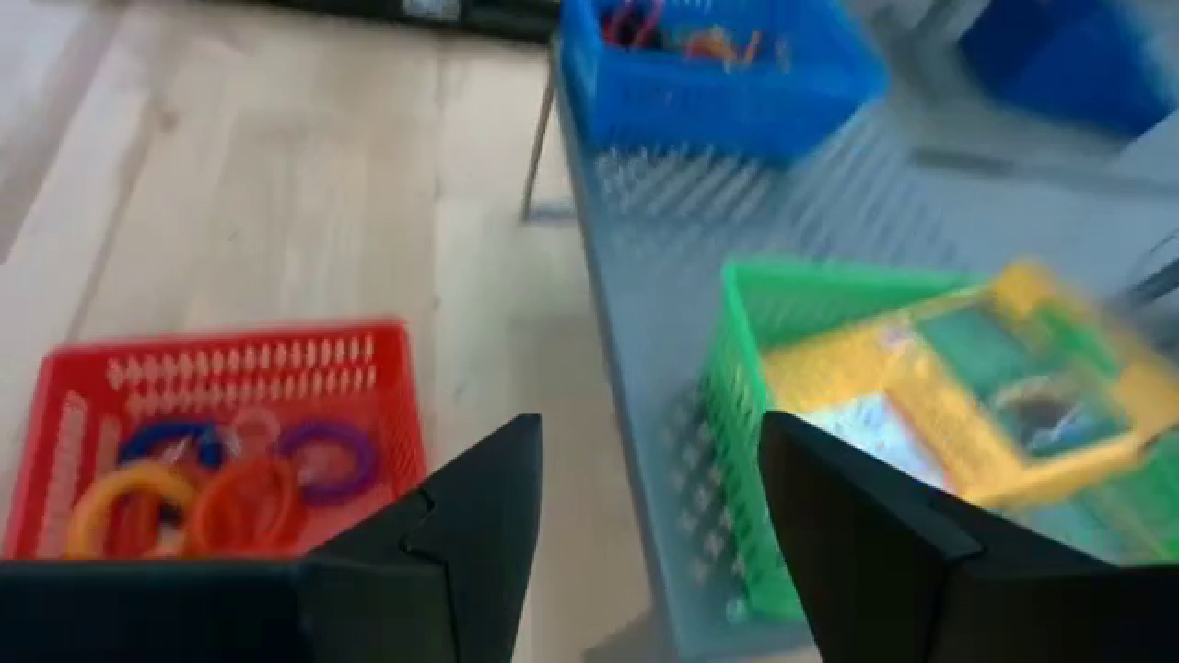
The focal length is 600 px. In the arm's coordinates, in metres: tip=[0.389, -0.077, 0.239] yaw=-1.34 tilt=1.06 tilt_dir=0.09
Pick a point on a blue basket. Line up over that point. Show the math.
Blue basket: pixel (763, 109)
Spot straight below the gripper: below the image
Offset right in the image ≈ 0.084 m
Offset up in the image ≈ 0.212 m
Image right, in the arm's axes = (cos(yaw), sin(yaw)) = (cos(-1.34), sin(-1.34)) = (0.229, -0.973)
Image up, in the arm's axes = (-sin(yaw), cos(yaw)) = (0.973, 0.229)
Move = offset right × image right + offset up × image up = 0.084 × (0.229, -0.973) + 0.212 × (0.973, 0.229) = (0.226, -0.033) m
Goal = tip + move = (0.389, -0.077) + (0.226, -0.033) = (0.615, -0.110) m
Length of the move = √(0.226² + (-0.033)²) = 0.228 m
Lined up before the move (within 0.02 m)? 0.228 ≥ 0.02, so no
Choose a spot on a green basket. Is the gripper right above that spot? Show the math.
Green basket: pixel (793, 301)
Spot straight below the gripper: below the image
Offset right in the image ≈ 0.078 m
Offset up in the image ≈ 0.094 m
Image right, in the arm's axes = (cos(yaw), sin(yaw)) = (cos(-1.34), sin(-1.34)) = (0.229, -0.973)
Image up, in the arm's axes = (-sin(yaw), cos(yaw)) = (0.973, 0.229)
Move = offset right × image right + offset up × image up = 0.078 × (0.229, -0.973) + 0.094 × (0.973, 0.229) = (0.109, -0.054) m
Goal = tip + move = (0.389, -0.077) + (0.109, -0.054) = (0.498, -0.131) m
Length of the move = √(0.109² + (-0.054)²) = 0.122 m
Lined up (within 0.02 m)? 0.122 ≥ 0.02, so no
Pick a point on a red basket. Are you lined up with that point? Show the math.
Red basket: pixel (304, 371)
Spot straight below the gripper: below the image
Offset right in the image ≈ -0.118 m
Offset up in the image ≈ 0.127 m
Image right, in the arm's axes = (cos(yaw), sin(yaw)) = (cos(-1.34), sin(-1.34)) = (0.229, -0.973)
Image up, in the arm's axes = (-sin(yaw), cos(yaw)) = (0.973, 0.229)
Move = offset right × image right + offset up × image up = -0.118 × (0.229, -0.973) + 0.127 × (0.973, 0.229) = (0.097, 0.144) m
Goal = tip + move = (0.389, -0.077) + (0.097, 0.144) = (0.486, 0.067) m
Length of the move = √(0.097² + 0.144²) = 0.174 m
Lined up (within 0.02 m)? 0.174 ≥ 0.02, so no
